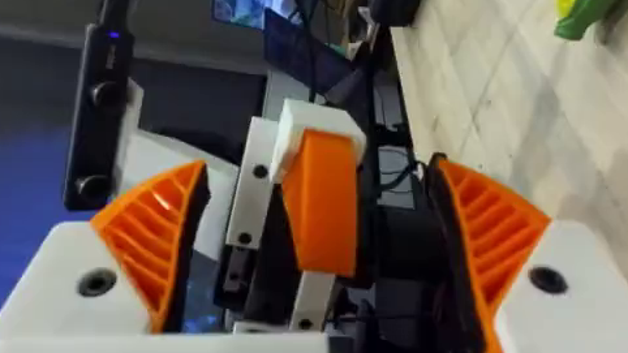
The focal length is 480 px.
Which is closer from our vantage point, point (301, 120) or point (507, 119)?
point (301, 120)

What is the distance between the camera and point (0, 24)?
2677 mm

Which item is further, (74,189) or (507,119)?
(507,119)

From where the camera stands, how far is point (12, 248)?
208.5 centimetres

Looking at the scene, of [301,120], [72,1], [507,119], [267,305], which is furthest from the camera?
[72,1]

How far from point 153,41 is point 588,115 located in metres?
2.93

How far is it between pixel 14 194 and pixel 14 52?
3.159ft

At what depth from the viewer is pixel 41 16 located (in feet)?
8.82

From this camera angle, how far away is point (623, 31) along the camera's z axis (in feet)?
0.83

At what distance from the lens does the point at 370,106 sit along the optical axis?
881mm

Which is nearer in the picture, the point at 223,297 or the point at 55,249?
the point at 55,249

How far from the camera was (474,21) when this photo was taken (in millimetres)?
455

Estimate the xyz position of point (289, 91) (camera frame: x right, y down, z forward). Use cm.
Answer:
(-14.2, -49.9, 277.2)

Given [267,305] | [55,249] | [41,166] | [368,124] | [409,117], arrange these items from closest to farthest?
[55,249]
[267,305]
[409,117]
[368,124]
[41,166]

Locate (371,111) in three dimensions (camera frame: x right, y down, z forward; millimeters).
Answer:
(108, -123, 887)

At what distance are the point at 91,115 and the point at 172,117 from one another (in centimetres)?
247.0

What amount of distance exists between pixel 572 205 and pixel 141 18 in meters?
2.92

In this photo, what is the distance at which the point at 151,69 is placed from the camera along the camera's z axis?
283.9 centimetres

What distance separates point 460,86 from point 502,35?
8.3cm

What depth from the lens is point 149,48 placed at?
2872mm

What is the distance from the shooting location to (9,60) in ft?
8.60

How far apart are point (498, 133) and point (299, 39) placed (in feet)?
2.04

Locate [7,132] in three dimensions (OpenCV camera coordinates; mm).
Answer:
(-1552, -225, 2380)
